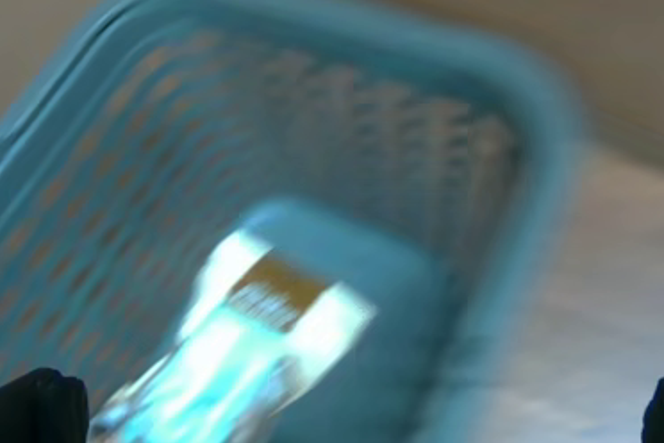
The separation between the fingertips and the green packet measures 400 millimetres.
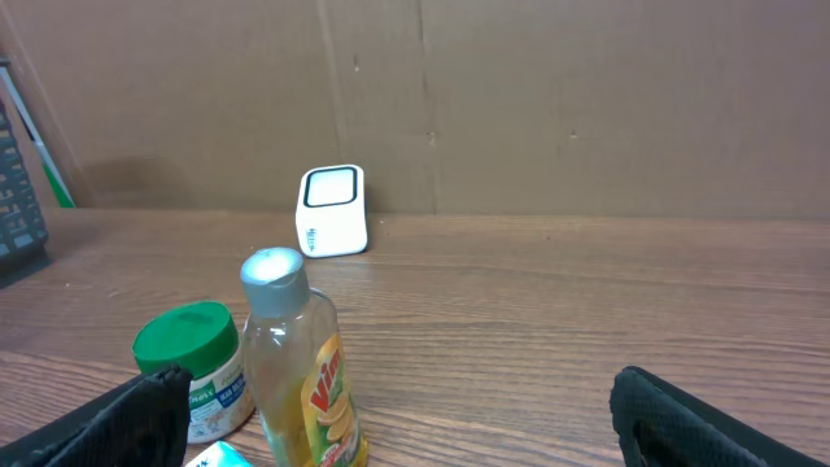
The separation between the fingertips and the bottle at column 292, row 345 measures 133 millimetres.
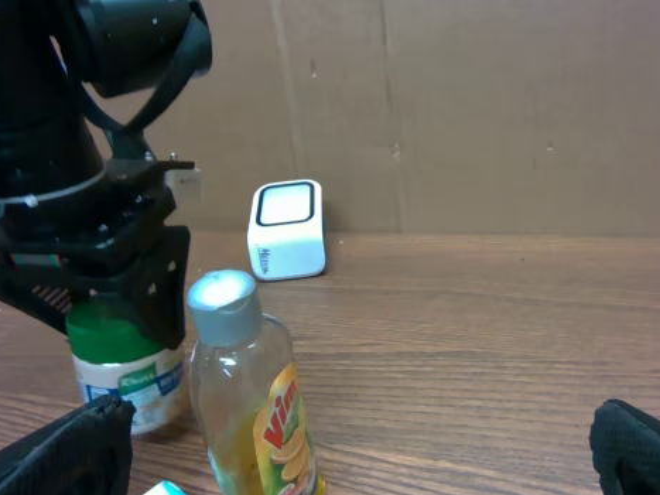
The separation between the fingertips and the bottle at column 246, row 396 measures 137 millimetres.
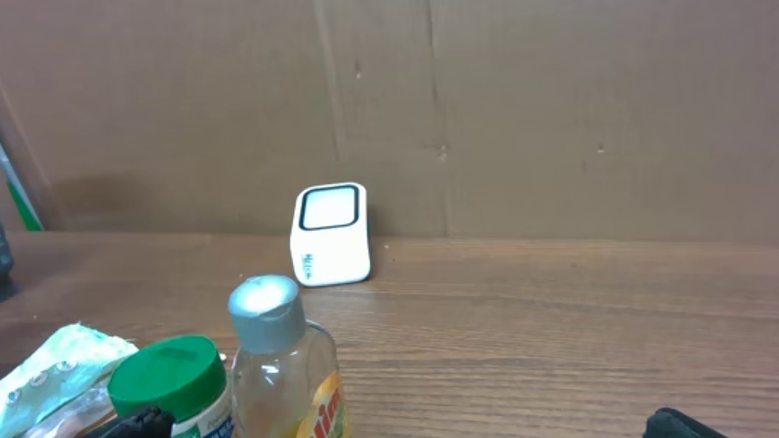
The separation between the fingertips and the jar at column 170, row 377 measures 252 millimetres.
